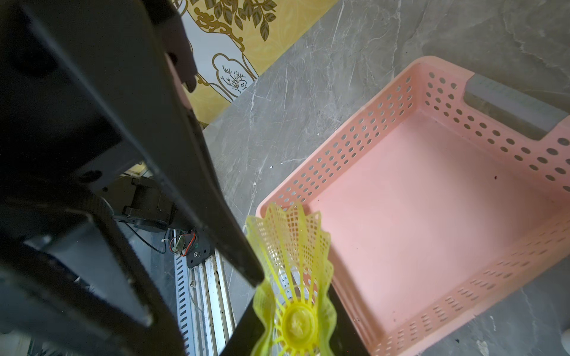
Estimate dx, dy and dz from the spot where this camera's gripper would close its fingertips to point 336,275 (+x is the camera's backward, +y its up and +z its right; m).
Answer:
(-0.192, -0.077, 0.064)

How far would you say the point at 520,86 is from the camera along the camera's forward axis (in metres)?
0.260

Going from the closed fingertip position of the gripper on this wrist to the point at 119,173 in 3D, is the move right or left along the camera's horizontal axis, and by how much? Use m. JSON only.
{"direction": "left", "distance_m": 0.064}

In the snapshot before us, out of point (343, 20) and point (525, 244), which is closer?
point (525, 244)

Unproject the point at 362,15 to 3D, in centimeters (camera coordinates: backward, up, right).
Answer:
(-43.9, 33.4, 15.5)

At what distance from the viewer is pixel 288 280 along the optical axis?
7.4 cm

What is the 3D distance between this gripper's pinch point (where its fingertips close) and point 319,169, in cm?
21.7

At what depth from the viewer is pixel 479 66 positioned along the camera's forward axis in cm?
29.2

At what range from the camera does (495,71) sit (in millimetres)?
280

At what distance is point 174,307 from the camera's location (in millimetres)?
412

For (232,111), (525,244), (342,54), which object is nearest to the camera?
(525,244)

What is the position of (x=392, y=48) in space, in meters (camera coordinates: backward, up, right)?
(-0.372, 0.226, 0.188)

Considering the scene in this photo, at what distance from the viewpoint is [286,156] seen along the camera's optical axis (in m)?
0.405

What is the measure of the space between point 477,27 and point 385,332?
43.7 cm

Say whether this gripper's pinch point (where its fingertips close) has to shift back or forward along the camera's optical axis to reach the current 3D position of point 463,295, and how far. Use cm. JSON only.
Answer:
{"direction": "forward", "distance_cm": 10.3}

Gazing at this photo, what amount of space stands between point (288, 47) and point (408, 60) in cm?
32.9

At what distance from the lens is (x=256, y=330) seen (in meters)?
0.069

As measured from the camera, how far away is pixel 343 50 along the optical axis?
0.430m

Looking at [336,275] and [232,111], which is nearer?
[336,275]

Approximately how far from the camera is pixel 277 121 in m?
0.453

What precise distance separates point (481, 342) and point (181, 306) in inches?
18.46

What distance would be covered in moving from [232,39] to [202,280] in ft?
1.717

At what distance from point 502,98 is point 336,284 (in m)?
0.271

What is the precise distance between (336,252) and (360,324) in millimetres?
85

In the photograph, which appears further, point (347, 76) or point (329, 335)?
point (347, 76)

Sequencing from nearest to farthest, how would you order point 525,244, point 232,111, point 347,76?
point 525,244 < point 347,76 < point 232,111

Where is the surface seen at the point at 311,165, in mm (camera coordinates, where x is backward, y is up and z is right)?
(-283, 18, 29)
